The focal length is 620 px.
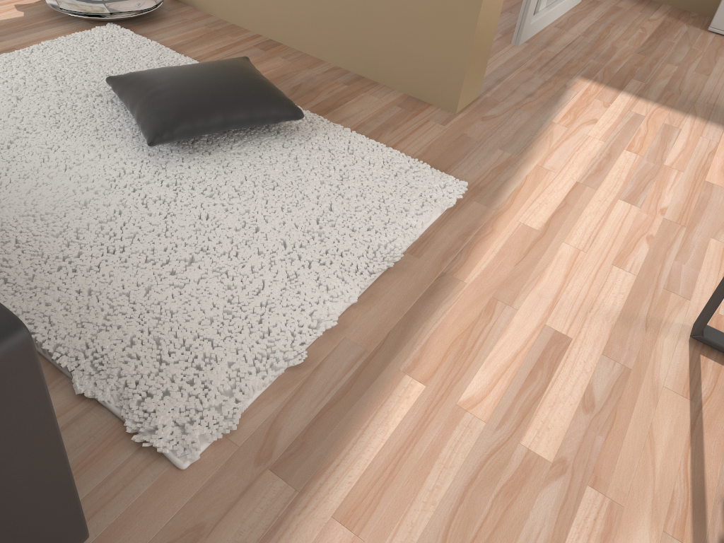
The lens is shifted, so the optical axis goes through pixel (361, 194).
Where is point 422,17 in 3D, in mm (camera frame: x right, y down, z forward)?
(262, -768, 2697)

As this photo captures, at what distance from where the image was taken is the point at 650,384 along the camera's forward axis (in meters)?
1.69

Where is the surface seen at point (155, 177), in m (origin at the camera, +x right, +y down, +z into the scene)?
(-0.70, -0.06, 2.11)

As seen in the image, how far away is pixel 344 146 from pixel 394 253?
0.61 m

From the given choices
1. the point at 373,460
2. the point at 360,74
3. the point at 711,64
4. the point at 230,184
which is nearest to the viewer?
the point at 373,460

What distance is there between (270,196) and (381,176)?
43 centimetres

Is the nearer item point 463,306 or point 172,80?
point 463,306

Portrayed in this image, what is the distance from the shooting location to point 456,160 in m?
2.50

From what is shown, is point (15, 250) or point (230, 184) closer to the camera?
point (15, 250)

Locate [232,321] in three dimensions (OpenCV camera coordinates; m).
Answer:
(-0.34, 0.34, 1.65)

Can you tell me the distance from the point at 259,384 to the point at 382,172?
1016mm

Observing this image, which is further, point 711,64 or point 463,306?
point 711,64

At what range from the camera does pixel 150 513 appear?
1.26 m

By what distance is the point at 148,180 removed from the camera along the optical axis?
2098 mm

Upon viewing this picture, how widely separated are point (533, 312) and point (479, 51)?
1310 millimetres

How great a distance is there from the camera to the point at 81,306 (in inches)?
64.1

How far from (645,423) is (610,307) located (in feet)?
1.33

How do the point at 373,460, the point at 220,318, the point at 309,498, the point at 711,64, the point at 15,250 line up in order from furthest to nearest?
the point at 711,64 > the point at 15,250 > the point at 220,318 > the point at 373,460 > the point at 309,498

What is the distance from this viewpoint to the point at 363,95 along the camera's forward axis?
2.85 m

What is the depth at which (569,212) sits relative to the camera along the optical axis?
2.30 metres

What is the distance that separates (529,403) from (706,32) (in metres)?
3.62

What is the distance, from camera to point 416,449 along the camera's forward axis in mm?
1449

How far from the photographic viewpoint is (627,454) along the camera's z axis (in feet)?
4.94
